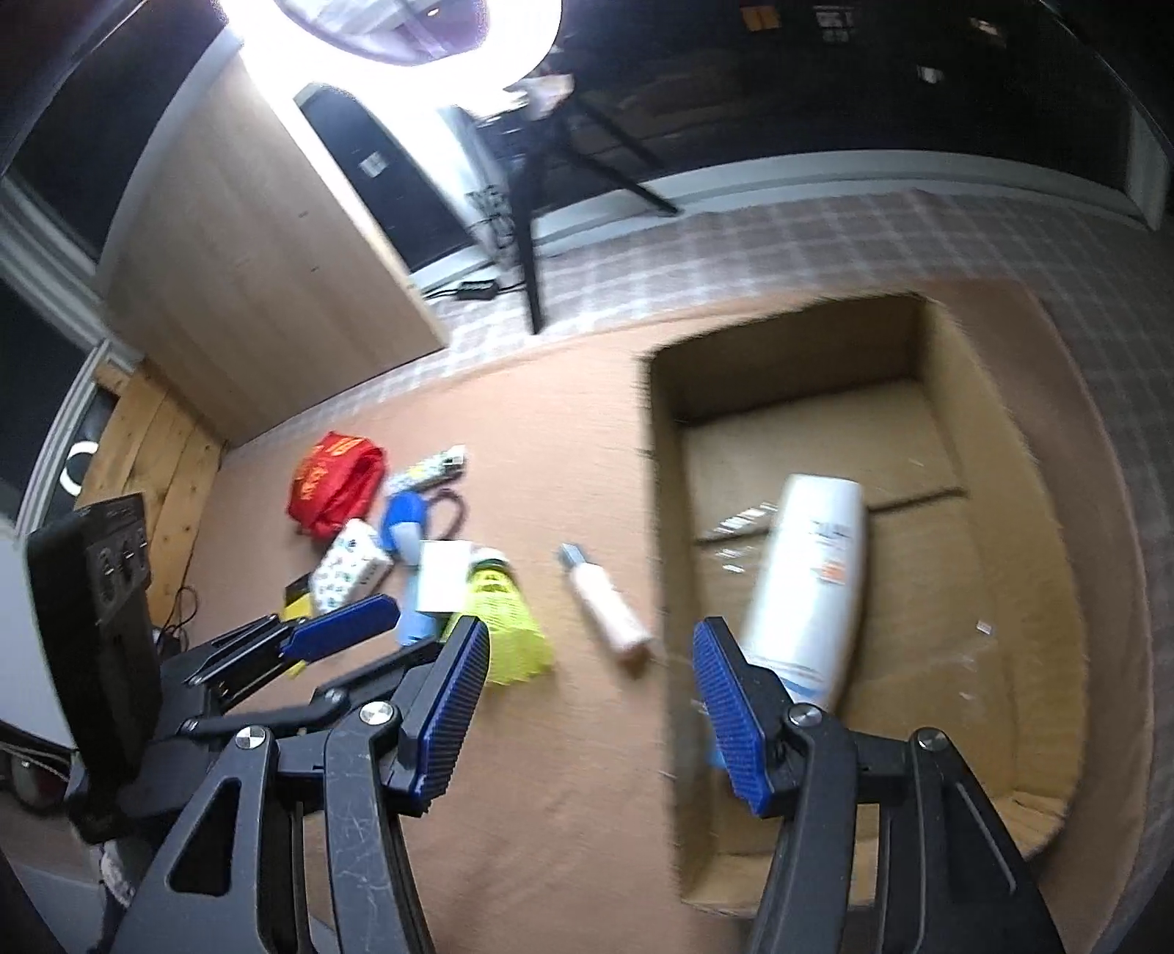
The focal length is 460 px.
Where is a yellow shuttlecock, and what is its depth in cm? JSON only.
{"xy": [519, 650], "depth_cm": 21.1}
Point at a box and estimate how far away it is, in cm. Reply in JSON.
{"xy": [874, 392], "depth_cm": 20.4}
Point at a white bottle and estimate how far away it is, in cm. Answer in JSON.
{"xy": [625, 634], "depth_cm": 19.9}
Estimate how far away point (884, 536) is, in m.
0.18
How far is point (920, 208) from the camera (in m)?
0.24
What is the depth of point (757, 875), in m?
0.13
